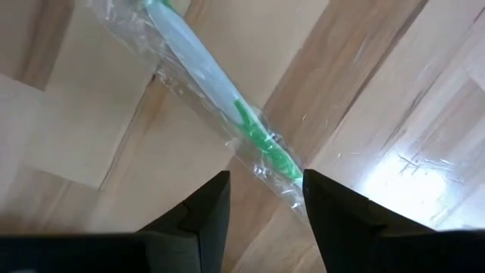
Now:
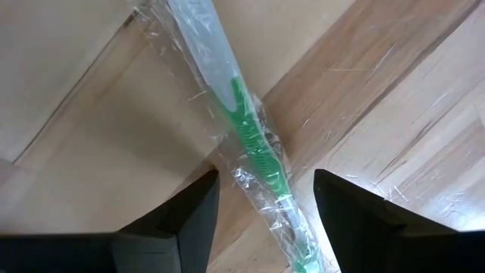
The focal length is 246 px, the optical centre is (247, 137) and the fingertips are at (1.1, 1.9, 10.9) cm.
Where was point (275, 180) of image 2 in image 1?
[287, 169]
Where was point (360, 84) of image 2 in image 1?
[344, 76]
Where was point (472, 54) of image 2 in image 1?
[446, 24]
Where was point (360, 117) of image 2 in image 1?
[351, 103]
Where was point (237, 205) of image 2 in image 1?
[262, 193]
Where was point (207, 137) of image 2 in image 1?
[226, 146]
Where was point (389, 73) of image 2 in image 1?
[369, 59]
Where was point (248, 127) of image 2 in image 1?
[255, 133]
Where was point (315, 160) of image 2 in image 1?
[320, 145]
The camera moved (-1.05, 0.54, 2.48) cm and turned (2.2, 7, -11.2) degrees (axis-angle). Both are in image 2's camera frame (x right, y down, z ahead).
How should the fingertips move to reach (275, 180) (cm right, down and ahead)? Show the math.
Same point in image 1: (287, 169)
Lens distortion: small
With the camera's turn undone = (287, 169) rotated by (-2.2, -7, 11.2) degrees = (249, 182)
Shift in x = 249 - 275 = -26 px
Pixels from centre = 249 - 247 = 2 px
Depth = (focal length * move right - pixels from centre * move ahead) / shift = (246 * (-1.05) - 2 * 2.48) / (-26) = (-258.3 - 4.96) / (-26) = -263.26 / (-26) = 10.1 cm
Right of the camera = (x - centre x) * depth / focal length = (275 - 247) * 10.1 / 246 = 1.1 cm
Down from the camera = (y - centre y) * depth / focal length = (180 - 137) * 10.1 / 246 = 1.8 cm
From the fingertips = (right, down, depth) - fingertips = (1.1, 1.8, 10.1) - (1.1, 1.9, 10.9) = (0.0, -0.1, -0.8) cm
If I closed now, would that point be between the fingertips? yes
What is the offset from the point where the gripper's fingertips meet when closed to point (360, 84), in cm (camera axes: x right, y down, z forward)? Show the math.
Same point in image 1: (344, 76)
Lens distortion: small
With the camera's turn undone = (344, 76) rotated by (-2.2, -7, 11.2) degrees = (319, 104)
Shift in x = 319 - 360 = -41 px
Pixels from centre = 319 - 247 = 72 px
Depth = (focal length * move right - pixels from centre * move ahead) / shift = (246 * (-1.05) - 72 * 2.48) / (-41) = (-258.3 - 178.56) / (-41) = -436.86 / (-41) = 10.7 cm
Right of the camera = (x - centre x) * depth / focal length = (360 - 247) * 10.7 / 246 = 4.9 cm
Down from the camera = (y - centre y) * depth / focal length = (84 - 137) * 10.7 / 246 = -2.3 cm
From the fingertips = (right, down, depth) - fingertips = (4.9, -2.3, 10.7) - (1.1, 1.9, 10.9) = (3.8, -4.2, -0.2) cm
If I closed now, would that point be between the fingertips? no
